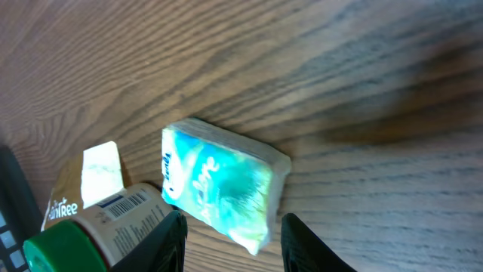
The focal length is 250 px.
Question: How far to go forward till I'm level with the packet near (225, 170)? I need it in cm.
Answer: 2.9 centimetres.

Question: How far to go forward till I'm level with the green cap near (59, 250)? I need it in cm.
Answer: 2.7 centimetres.

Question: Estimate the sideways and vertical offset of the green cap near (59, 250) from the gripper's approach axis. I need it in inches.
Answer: Left: 4.1 inches, then down: 1.9 inches.

